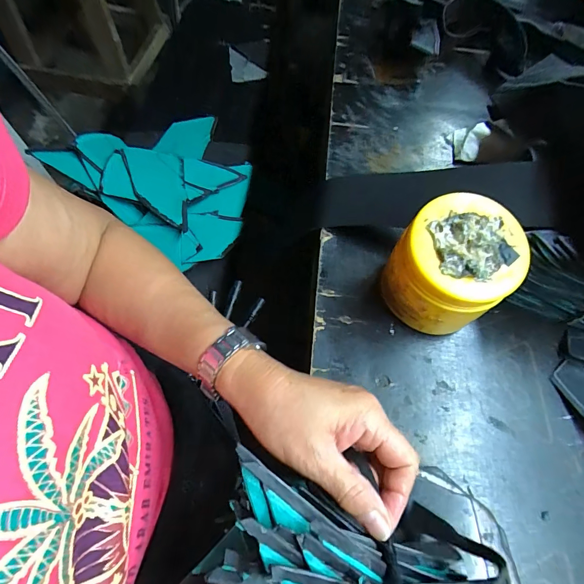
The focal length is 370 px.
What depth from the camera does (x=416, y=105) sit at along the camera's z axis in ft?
1.57

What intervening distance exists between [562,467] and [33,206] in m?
0.45

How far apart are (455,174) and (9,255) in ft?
1.24

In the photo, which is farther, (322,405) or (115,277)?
(115,277)

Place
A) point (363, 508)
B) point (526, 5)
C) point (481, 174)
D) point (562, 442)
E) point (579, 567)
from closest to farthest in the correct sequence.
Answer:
point (363, 508)
point (579, 567)
point (562, 442)
point (481, 174)
point (526, 5)

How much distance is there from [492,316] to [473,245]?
0.380 feet

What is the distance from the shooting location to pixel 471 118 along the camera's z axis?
46.5cm

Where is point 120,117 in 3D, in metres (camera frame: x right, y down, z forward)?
(-0.688, -0.702, 1.473)

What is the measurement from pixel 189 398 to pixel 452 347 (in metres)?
0.26

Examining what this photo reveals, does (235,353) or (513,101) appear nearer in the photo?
(235,353)

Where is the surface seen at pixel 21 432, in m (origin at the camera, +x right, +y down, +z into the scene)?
(-0.124, 0.064, 0.167)

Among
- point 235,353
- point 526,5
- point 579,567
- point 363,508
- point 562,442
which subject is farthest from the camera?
point 526,5

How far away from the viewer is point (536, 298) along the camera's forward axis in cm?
33.9

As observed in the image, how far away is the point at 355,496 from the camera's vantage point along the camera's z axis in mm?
212

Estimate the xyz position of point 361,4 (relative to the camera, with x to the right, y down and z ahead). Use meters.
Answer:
(0.103, -0.425, 0.543)

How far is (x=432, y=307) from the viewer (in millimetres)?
294

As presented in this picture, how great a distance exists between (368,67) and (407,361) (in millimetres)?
402

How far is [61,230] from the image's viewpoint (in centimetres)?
25.8

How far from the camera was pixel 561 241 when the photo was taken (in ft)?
0.98

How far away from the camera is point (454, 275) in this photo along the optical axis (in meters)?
0.28

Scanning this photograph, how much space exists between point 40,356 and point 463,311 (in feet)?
0.93

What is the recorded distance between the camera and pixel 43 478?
173mm

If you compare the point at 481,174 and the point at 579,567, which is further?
the point at 481,174
